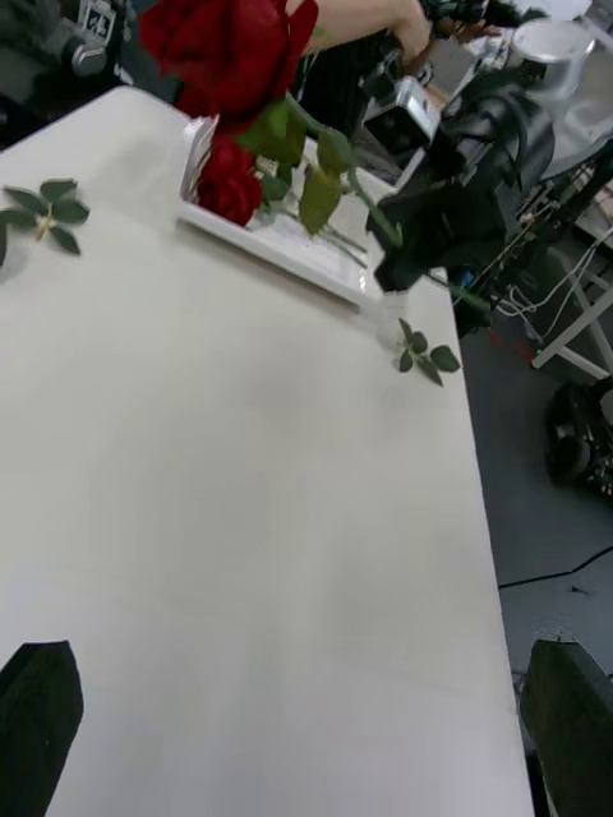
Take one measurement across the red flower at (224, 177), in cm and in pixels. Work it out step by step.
Physical size ≈ 8.8 cm
Endpoints: (203, 170), (261, 190)
Size in the image = √((261 − 203)² + (190 − 170)²) = 61 px
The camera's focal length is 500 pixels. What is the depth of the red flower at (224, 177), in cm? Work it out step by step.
Depth = focal length × physical size / size in the image = 500 × 8.8 / 61 = 72.1 cm
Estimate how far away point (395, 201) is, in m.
0.383
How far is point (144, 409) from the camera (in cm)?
48.6
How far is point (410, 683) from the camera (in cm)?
43.5
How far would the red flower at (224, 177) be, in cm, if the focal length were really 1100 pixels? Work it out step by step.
Depth = focal length × physical size / size in the image = 1100 × 8.8 / 61 = 158.7 cm
